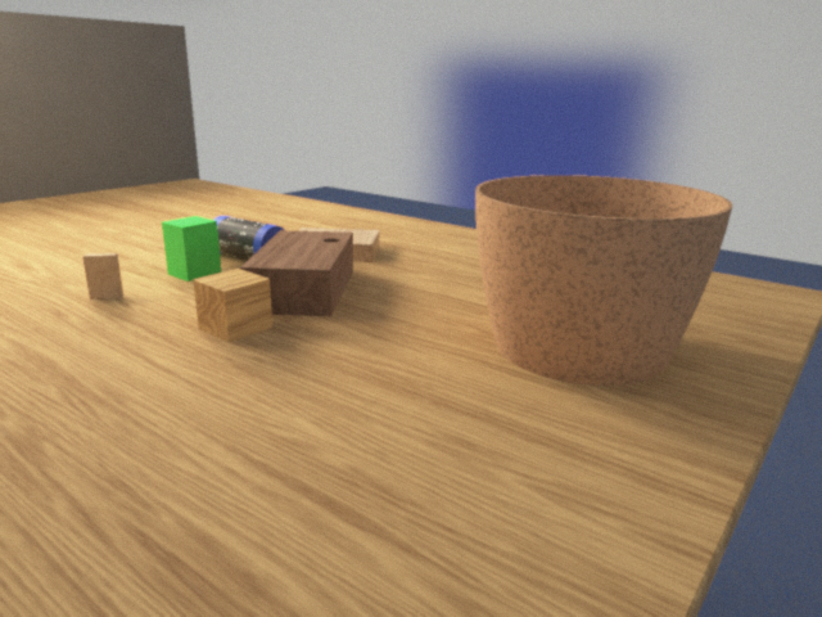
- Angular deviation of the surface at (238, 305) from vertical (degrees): 0 deg
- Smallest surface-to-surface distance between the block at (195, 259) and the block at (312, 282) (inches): 3.2in
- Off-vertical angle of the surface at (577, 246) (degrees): 6 deg
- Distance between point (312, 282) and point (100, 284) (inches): 11.0in
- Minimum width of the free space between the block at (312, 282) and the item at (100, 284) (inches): 6.6in
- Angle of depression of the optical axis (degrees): 20 deg
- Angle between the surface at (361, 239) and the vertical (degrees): 88 deg
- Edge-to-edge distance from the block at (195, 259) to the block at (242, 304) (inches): 6.5in
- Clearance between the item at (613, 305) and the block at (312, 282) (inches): 7.1in
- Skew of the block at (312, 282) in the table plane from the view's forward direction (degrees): 3 deg
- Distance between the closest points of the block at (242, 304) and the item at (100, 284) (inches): 6.3in
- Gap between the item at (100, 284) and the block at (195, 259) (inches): 3.4in
